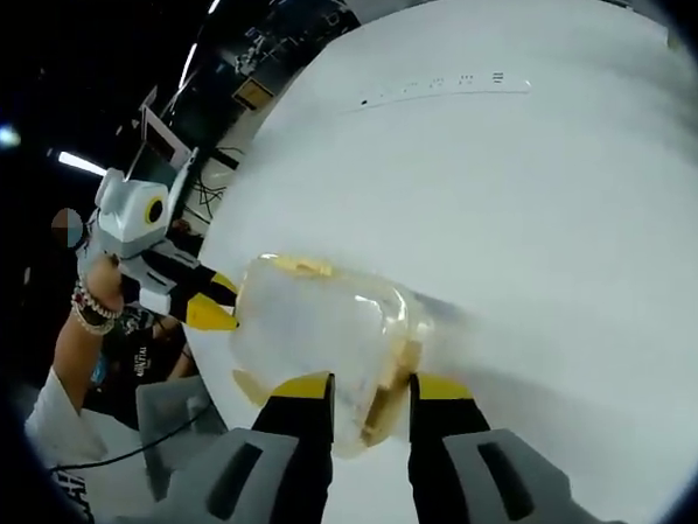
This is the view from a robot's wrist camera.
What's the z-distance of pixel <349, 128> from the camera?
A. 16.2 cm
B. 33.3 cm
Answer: B
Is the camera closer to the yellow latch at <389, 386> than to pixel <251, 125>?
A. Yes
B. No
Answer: A
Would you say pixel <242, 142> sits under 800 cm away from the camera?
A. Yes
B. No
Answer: A
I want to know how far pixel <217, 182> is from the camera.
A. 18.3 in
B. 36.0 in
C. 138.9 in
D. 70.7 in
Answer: C
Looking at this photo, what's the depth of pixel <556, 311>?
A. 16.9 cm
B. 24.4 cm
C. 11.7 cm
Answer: C
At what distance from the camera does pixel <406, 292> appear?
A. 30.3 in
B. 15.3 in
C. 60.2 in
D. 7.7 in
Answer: D
